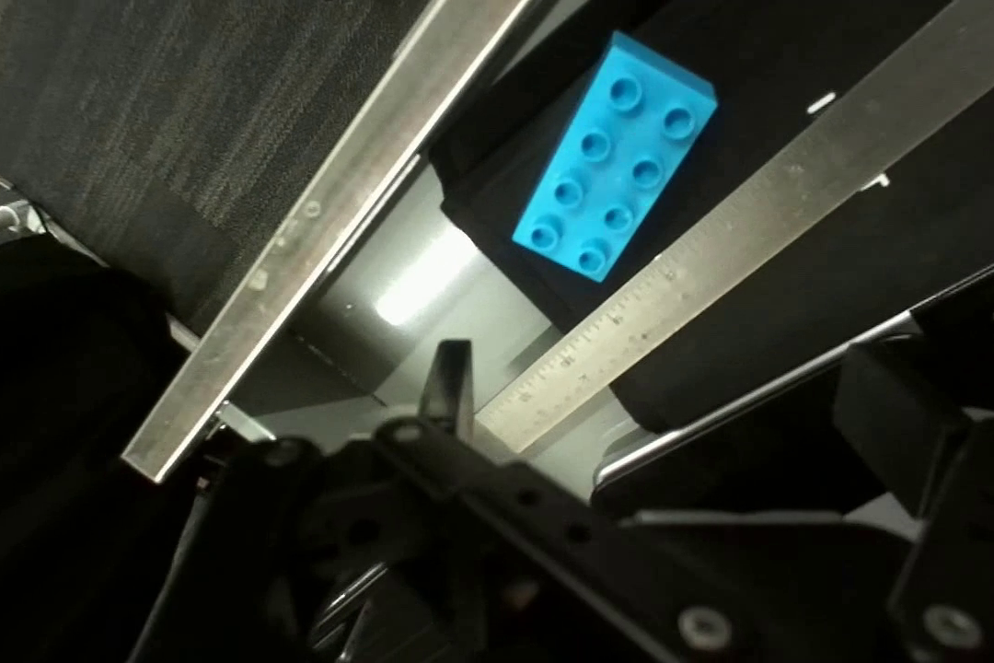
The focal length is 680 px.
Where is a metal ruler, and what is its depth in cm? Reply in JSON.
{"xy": [726, 231], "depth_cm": 22.1}
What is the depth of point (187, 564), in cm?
8.3
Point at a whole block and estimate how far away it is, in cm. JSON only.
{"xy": [615, 160], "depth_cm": 20.3}
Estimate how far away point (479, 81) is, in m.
0.187
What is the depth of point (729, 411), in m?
0.256
